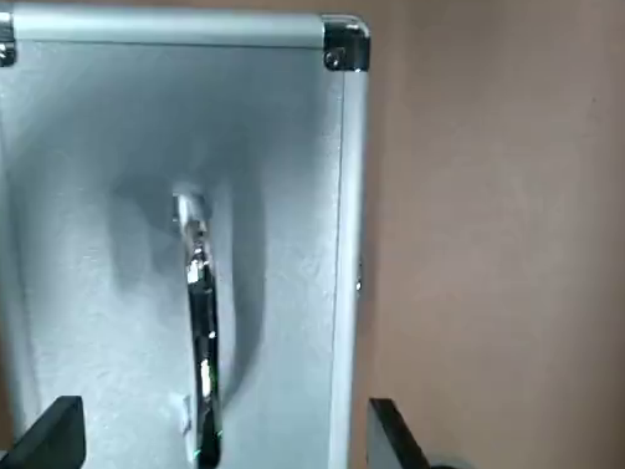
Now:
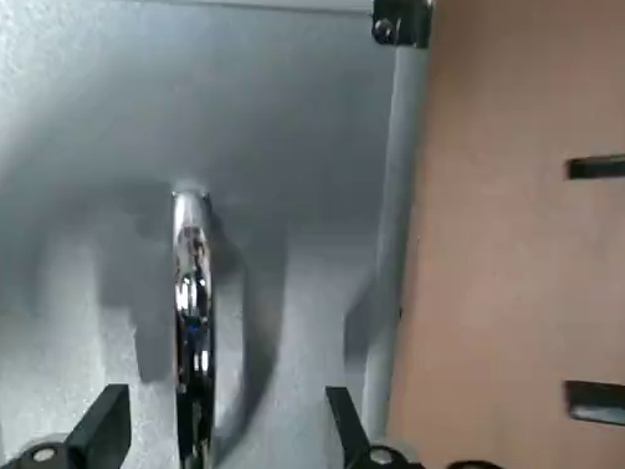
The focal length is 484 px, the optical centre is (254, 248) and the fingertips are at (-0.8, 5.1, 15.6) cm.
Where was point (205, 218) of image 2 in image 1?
[203, 212]
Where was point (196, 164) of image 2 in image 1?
[192, 169]
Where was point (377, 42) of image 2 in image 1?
[327, 69]
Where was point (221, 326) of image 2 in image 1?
[220, 295]
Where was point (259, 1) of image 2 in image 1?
[232, 42]
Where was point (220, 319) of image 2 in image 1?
[219, 288]
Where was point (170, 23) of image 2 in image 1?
[166, 61]
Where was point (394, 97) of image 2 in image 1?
[344, 110]
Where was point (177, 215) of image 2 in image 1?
[180, 210]
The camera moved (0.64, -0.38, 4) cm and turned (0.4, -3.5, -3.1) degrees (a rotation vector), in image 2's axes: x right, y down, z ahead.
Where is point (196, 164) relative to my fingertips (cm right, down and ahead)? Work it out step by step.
In image 1: (192, 169)
Lens distortion: small
With the camera's turn undone = (192, 169) rotated by (-0.4, 3.5, 3.1) degrees = (226, 170)
Shift in x = 226 - 196 = 30 px
Pixels from centre = 226 - 254 = -28 px
Depth = (focal length * move right - pixels from centre * move ahead) / shift = (484 * 0.64 - (-28) * 4) / 30 = (309.76 - (-112)) / 30 = 421.76 / 30 = 14.1 cm
Right of the camera = (x - centre x) * depth / focal length = (196 - 254) * 14.1 / 484 = -1.7 cm
Down from the camera = (y - centre y) * depth / focal length = (164 - 248) * 14.1 / 484 = -2.4 cm
Offset = (right, down, depth) - fingertips = (-1.7, -2.4, 14.1) - (-0.8, 5.1, 15.6) = (-0.9, -7.5, -1.5) cm
Between the fingers? no
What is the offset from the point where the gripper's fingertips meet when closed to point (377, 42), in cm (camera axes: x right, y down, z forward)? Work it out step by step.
In image 1: (327, 69)
Lens distortion: small
With the camera's turn undone = (327, 69) rotated by (-0.4, 3.5, 3.1) degrees = (367, 76)
Shift in y = 76 - 42 = 34 px
Pixels from centre = 76 - 248 = -172 px
Depth = (focal length * move down - pixels from centre * move ahead) / shift = (484 * (-0.38) - (-172) * 4) / 34 = (-183.92 - (-688)) / 34 = 504.08 / 34 = 14.8 cm
Right of the camera = (x - centre x) * depth / focal length = (377 - 254) * 14.8 / 484 = 3.8 cm
Down from the camera = (y - centre y) * depth / focal length = (42 - 248) * 14.8 / 484 = -6.3 cm
Offset = (right, down, depth) - fingertips = (3.8, -6.3, 14.8) - (-0.8, 5.1, 15.6) = (4.6, -11.4, -0.8) cm
Between the fingers? no
